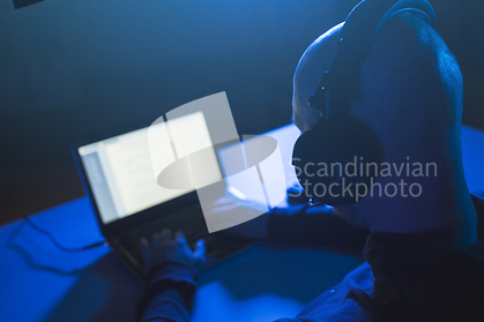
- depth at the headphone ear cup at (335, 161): 417 millimeters
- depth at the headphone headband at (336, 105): 404 millimeters
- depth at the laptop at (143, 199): 778 millimeters
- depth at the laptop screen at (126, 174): 757 millimeters
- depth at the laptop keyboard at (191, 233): 748 millimeters
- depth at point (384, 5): 393 millimeters
